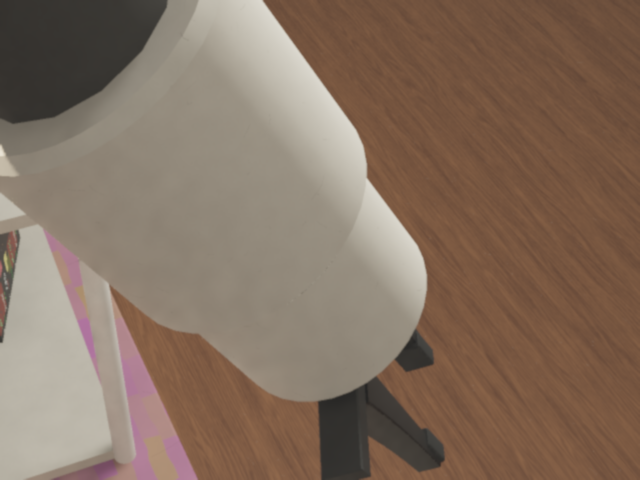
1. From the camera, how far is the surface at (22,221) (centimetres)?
66.2
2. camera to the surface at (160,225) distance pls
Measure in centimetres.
25.0
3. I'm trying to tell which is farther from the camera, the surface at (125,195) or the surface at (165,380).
surface at (165,380)
